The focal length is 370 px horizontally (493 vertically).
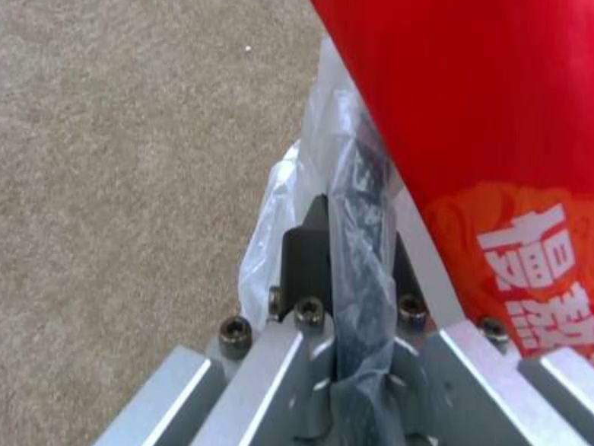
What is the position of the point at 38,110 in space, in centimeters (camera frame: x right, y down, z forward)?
(-24.3, -7.9, 34.6)

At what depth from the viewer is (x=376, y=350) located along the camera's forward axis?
9.6 cm

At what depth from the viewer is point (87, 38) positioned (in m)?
0.38

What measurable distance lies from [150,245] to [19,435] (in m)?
0.14

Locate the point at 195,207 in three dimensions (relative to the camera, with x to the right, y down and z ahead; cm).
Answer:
(-9.5, -1.1, 34.5)

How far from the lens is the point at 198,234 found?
0.34m

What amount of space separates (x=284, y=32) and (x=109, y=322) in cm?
28.6

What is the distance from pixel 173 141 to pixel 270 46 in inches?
5.29

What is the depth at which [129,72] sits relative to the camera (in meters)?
0.37

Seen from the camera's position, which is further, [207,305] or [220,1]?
[220,1]

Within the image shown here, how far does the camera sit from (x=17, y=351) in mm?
288

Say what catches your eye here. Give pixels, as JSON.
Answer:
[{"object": "red wrapper", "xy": [514, 137]}]

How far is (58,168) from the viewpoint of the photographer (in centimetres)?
33.4

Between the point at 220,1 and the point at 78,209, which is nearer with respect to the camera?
the point at 78,209

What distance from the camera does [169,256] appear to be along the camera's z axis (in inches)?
12.93

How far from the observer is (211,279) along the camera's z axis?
12.94 inches

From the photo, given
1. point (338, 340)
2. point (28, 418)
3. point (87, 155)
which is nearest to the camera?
point (338, 340)
